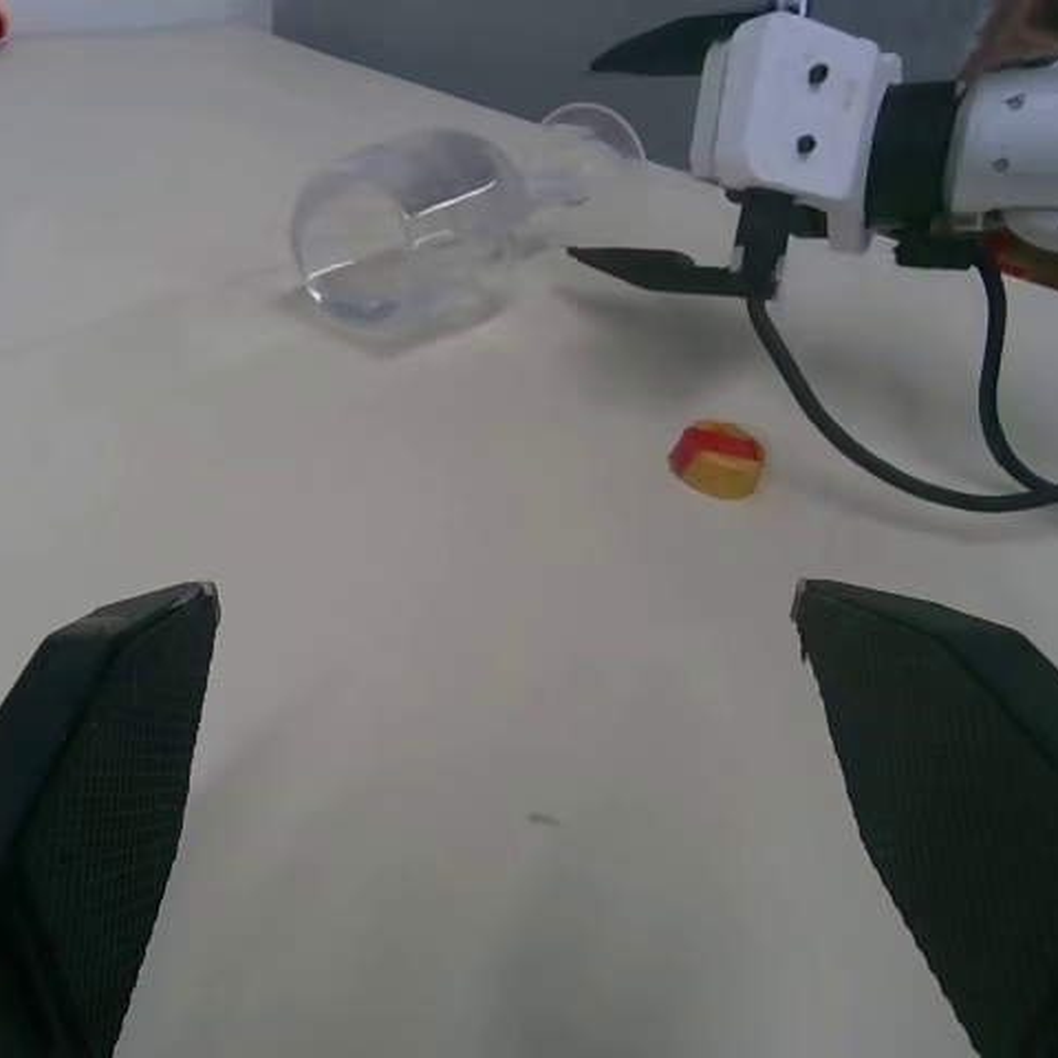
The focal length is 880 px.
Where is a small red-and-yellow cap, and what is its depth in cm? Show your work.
Pixel: (717, 457)
Edges: (679, 440), (758, 479)
Apparent size = sqrt((758 - 679)^2 + (479 - 440)^2) = 88 px
Physical size: about 2.9 cm
Distance from the camera = focal length * physical size / apparent size = 880 * 2.9 / 88 = 29.0 cm
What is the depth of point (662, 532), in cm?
27.1
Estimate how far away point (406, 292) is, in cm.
36.4
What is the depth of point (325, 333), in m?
0.336
